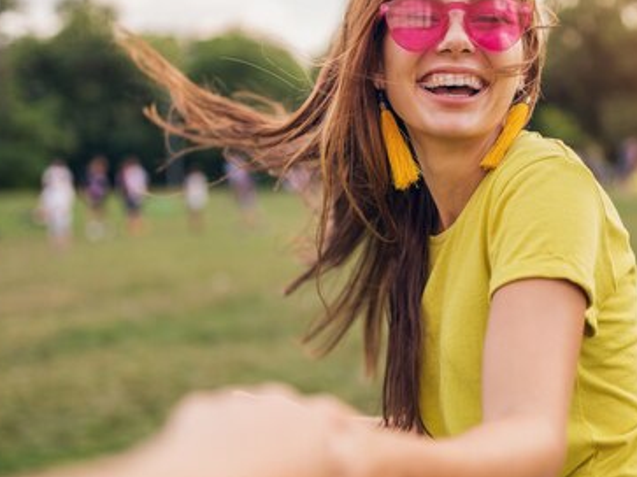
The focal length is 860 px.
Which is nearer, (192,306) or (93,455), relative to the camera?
(93,455)

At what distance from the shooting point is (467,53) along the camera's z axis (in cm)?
199

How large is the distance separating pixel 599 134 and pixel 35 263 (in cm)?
4681

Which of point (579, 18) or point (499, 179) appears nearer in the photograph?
point (499, 179)

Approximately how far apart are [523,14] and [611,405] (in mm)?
922

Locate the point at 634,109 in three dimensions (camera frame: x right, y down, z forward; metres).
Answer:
(20.33, -8.30, 55.05)

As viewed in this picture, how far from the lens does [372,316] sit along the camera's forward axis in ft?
8.60

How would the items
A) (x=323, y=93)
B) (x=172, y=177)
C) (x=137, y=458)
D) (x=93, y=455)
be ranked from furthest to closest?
(x=172, y=177), (x=93, y=455), (x=323, y=93), (x=137, y=458)

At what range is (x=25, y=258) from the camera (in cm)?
2144

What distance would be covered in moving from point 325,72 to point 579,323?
1453mm

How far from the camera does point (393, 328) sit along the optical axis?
92.1 inches

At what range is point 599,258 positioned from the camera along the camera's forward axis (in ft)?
5.47

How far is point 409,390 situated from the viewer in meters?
2.27

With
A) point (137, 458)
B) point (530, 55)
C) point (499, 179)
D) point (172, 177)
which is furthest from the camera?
point (172, 177)

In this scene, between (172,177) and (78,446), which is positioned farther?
(172,177)

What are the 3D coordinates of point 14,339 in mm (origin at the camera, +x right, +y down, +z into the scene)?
(-3906, 1304, 11263)

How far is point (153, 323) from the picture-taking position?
11682mm

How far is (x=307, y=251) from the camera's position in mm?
3266

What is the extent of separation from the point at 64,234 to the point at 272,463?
2390 centimetres

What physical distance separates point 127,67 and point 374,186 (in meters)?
74.8

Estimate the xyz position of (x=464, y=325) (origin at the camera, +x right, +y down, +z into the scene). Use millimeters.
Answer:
(310, 185, 1818)

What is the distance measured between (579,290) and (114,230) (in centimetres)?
2817

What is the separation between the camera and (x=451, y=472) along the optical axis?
107 cm
